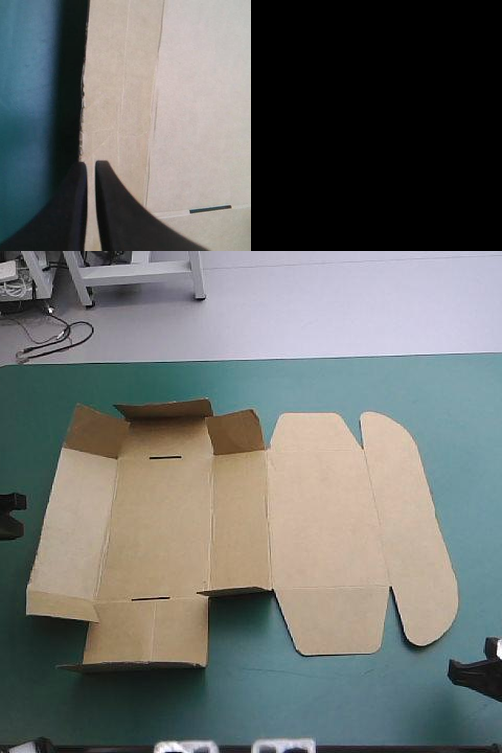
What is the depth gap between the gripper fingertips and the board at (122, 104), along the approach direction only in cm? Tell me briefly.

Looking down the gripper's axis, the fingertips are behind the board at (122, 104) by 11.7 centimeters.

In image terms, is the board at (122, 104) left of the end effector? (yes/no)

No.

